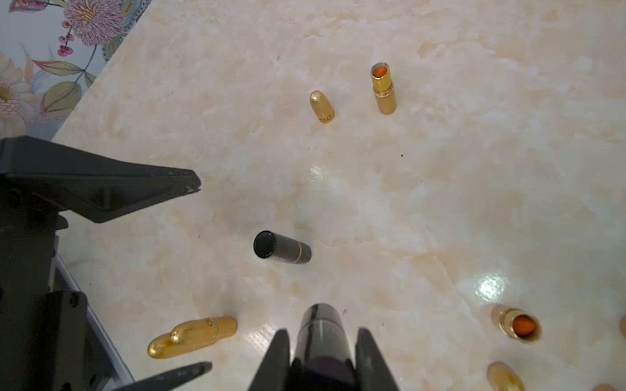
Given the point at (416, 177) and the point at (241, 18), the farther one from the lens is the point at (241, 18).
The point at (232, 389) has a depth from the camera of 0.29 m.
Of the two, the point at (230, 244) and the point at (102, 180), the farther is the point at (230, 244).
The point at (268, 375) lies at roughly 0.08 m from the camera.
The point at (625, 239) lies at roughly 0.22 m from the camera.
